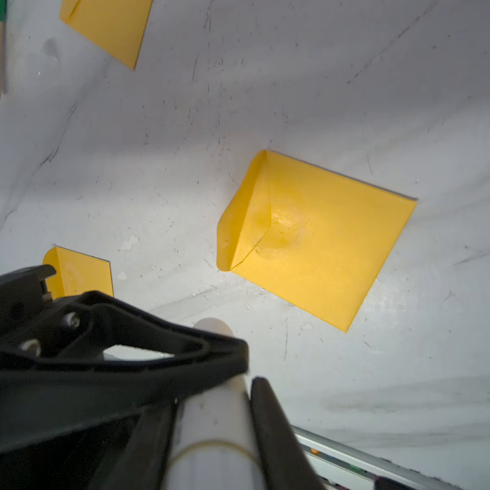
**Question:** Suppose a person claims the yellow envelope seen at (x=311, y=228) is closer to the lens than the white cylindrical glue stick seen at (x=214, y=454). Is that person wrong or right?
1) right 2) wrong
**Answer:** 2)

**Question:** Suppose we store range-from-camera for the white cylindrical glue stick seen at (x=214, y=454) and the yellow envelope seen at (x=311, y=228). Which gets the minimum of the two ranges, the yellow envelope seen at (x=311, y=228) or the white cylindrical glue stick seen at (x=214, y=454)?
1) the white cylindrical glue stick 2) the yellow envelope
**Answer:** 1)

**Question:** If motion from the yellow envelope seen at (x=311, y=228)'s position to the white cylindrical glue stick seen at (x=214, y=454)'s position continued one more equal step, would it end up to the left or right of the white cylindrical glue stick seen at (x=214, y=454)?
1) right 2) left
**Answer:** 2)

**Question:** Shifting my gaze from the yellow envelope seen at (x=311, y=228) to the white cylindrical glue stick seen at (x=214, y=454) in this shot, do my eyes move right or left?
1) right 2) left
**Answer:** 2)

